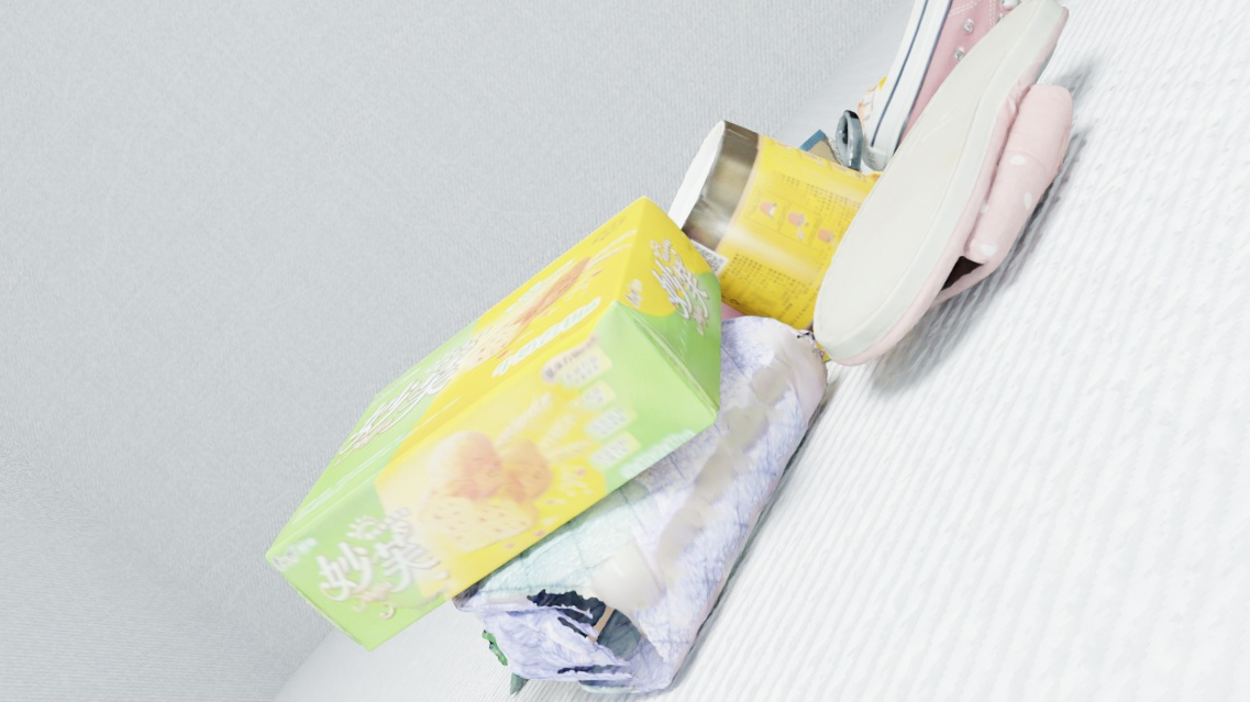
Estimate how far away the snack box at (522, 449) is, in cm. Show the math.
Edges: (296, 590), (717, 278)
Real size ≈ 25.7 cm
Apparent size = sqrt((717 - 296)^2 + (590 - 278)^2) = 524 px
Focal length ≈ 1010 px
Distance = focal length * real size / apparent size = 1010 * 25.7 / 524 = 49.5 cm
